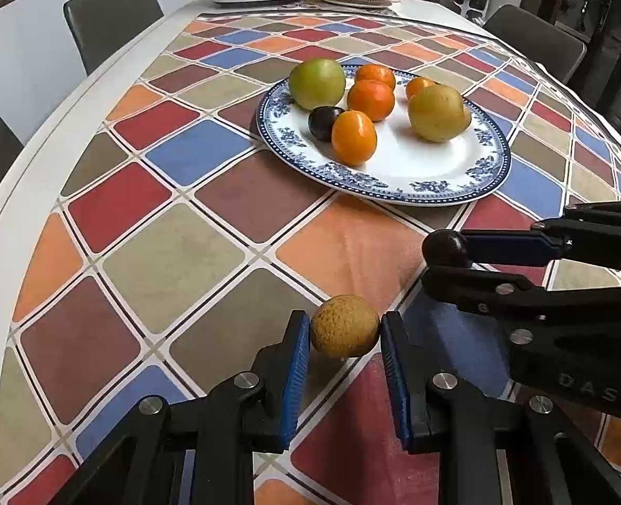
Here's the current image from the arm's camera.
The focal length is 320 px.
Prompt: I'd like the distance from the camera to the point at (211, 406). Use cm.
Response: 7.3 cm.

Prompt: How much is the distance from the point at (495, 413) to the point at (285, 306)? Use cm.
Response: 11.0 cm.

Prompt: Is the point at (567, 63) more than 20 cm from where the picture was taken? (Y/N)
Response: Y.

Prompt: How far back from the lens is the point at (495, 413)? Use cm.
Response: 6.6 cm.

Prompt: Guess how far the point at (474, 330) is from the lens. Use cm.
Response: 15.0 cm.

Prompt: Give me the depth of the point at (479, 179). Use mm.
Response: 205 mm.

